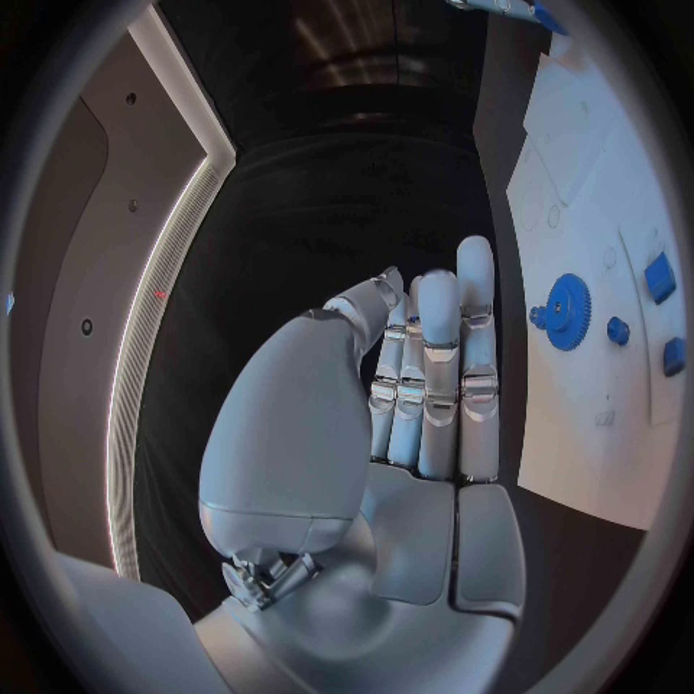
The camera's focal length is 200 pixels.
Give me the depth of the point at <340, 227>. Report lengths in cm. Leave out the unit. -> 68.7
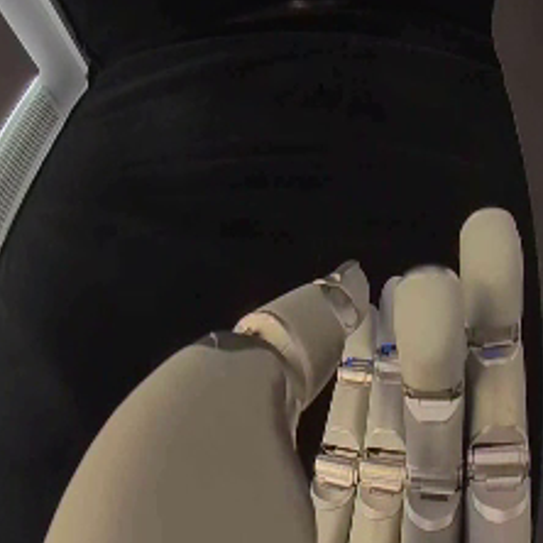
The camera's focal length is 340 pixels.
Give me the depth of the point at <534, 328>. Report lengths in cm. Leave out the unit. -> 32.8
